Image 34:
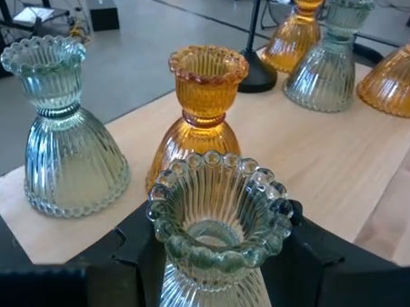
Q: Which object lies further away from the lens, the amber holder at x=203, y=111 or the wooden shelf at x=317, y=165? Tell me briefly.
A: The wooden shelf, I'd say.
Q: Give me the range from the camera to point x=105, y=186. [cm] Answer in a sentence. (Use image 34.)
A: It's roughly 17.9 centimetres from the lens.
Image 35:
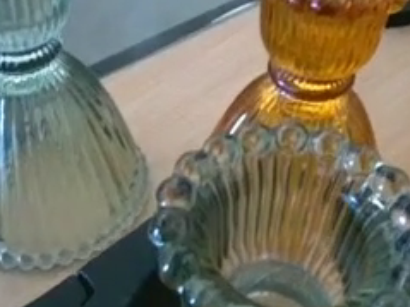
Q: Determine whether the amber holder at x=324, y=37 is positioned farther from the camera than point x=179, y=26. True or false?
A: False
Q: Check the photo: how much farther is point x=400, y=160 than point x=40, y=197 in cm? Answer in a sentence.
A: Depth difference is 4.6 centimetres.
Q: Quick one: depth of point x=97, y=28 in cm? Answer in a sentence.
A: Point x=97, y=28 sits about 204.7 centimetres away.
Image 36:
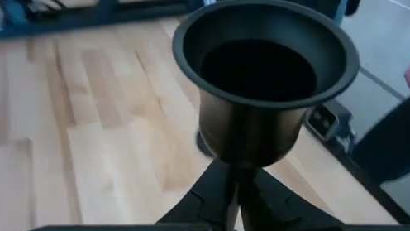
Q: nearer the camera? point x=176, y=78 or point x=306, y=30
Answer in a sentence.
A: Point x=306, y=30 is the nearer one.
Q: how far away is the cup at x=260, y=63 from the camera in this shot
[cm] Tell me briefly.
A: Close to 8.9 centimetres.
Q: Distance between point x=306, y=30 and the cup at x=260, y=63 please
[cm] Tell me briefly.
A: Just about 1.7 centimetres.
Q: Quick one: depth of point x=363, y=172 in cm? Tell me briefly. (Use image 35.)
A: Somewhere near 8.6 centimetres.
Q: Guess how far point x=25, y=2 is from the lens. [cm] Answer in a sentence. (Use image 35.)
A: It's about 13.1 centimetres away.
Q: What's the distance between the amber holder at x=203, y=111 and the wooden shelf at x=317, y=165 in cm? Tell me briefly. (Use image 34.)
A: 12.0 centimetres
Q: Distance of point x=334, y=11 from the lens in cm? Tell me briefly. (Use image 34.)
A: Roughly 25.0 centimetres.
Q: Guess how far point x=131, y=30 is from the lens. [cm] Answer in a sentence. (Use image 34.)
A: Point x=131, y=30 sits about 298.0 centimetres away.
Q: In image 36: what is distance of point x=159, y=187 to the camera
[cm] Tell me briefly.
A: Maybe 30.5 centimetres.
